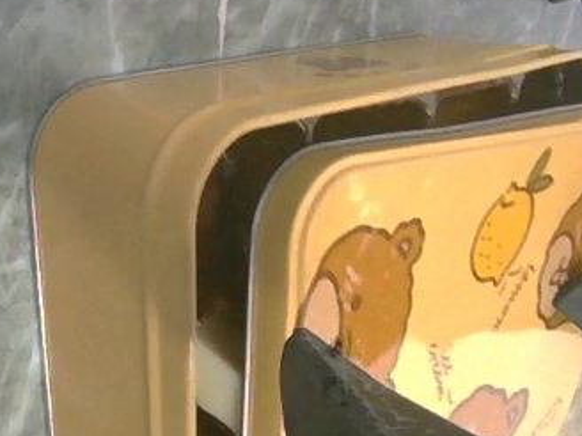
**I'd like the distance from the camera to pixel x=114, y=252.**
The range from the camera to pixel x=114, y=252 is 6.3 inches.

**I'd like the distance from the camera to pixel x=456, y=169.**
The range from the camera to pixel x=456, y=169 is 8.2 inches.

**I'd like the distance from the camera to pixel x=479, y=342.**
The range from the camera to pixel x=479, y=342 is 9.8 inches.

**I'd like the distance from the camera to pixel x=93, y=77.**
The range from the camera to pixel x=93, y=77 is 7.4 inches.

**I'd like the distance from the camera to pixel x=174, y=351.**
The range from the camera to pixel x=174, y=351 is 6.2 inches.

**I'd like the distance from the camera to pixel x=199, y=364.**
The range from the camera to pixel x=199, y=364 is 6.8 inches.

